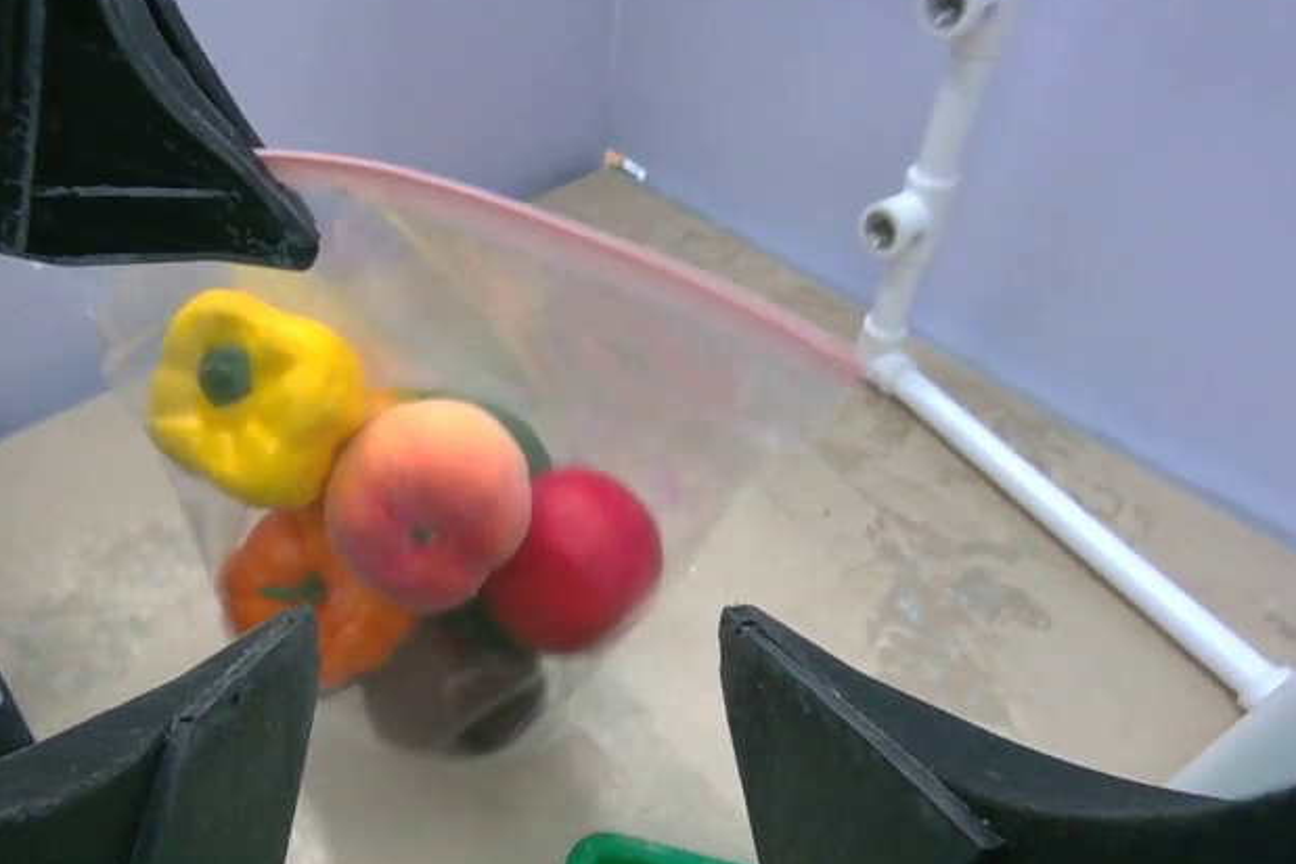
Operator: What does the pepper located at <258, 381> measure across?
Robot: approx. 67 mm
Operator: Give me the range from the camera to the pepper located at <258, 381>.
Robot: approx. 304 mm
